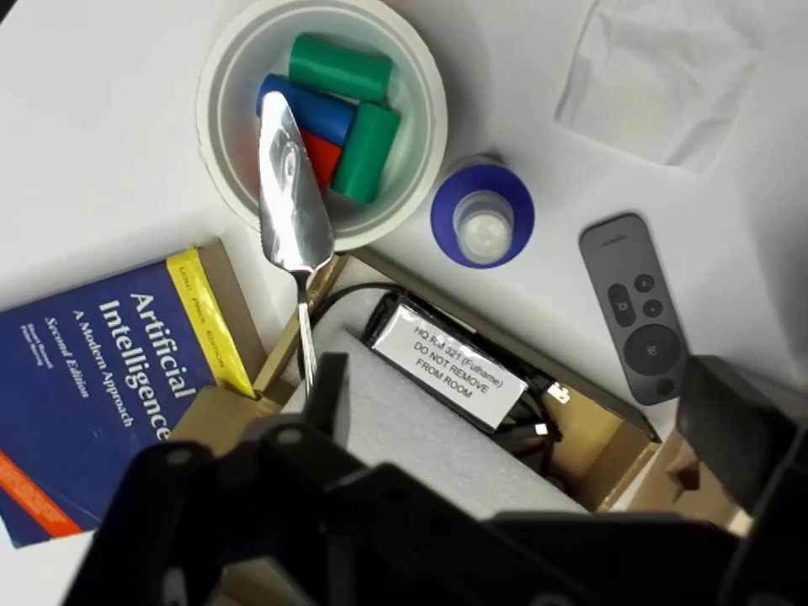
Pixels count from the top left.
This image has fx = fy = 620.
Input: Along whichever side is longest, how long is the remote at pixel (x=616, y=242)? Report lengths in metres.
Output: approximately 0.140 metres
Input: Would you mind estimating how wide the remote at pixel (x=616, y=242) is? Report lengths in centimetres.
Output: approximately 4.6 centimetres
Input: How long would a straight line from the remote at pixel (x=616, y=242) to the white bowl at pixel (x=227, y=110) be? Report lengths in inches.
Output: approximately 10.7 inches
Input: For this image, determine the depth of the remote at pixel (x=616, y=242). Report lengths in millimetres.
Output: approximately 426 millimetres
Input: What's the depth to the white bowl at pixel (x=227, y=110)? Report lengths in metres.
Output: approximately 0.389 metres
